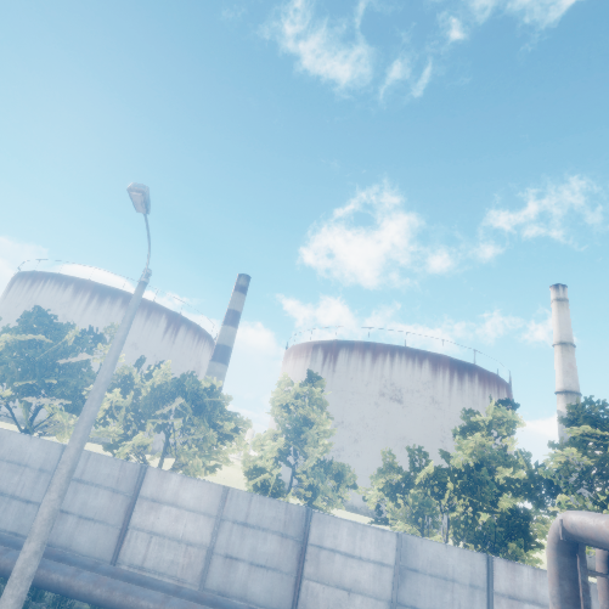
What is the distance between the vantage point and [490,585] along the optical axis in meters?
13.2

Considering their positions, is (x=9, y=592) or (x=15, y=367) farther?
(x=15, y=367)

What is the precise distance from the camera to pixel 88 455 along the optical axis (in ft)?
44.0

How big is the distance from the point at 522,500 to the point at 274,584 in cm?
1423

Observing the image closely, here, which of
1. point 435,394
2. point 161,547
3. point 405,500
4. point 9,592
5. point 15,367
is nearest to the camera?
point 9,592

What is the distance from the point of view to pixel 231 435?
1826 centimetres

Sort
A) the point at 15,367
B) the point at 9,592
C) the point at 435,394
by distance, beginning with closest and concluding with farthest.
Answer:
the point at 9,592, the point at 15,367, the point at 435,394

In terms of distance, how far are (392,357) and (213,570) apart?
2762 inches

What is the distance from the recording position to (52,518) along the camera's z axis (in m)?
8.67

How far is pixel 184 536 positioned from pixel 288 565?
3.47 m

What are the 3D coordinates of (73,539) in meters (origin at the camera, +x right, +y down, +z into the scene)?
(-7.53, 7.60, 12.64)

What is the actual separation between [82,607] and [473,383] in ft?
262

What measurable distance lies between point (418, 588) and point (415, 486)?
407 cm

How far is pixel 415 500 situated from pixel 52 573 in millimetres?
12906

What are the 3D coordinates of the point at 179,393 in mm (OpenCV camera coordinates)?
(-5636, 3965, 17243)

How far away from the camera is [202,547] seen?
12.9 m

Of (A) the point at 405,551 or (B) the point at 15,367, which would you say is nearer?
(A) the point at 405,551

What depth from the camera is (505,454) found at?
22312mm

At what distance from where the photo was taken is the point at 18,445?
13.4 m

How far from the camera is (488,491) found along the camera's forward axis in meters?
16.4

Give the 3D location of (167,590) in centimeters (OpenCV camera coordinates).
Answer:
(-374, 765, 1076)

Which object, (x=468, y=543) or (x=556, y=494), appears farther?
(x=556, y=494)

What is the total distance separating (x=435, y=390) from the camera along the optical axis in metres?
77.6
